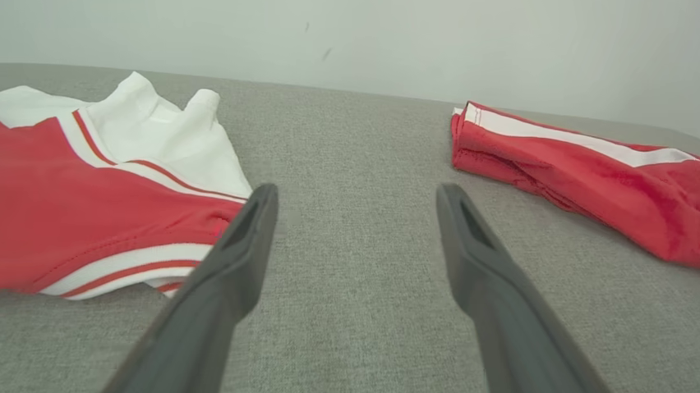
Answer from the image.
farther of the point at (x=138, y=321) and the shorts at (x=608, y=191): the shorts at (x=608, y=191)
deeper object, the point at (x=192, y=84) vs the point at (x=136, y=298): the point at (x=192, y=84)
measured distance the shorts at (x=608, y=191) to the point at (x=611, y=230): 32 mm
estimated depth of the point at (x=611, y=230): 309 mm
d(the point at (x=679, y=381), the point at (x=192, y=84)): 432 mm
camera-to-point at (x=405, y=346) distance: 203 mm
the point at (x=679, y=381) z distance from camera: 218 mm
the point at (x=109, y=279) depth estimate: 177 mm
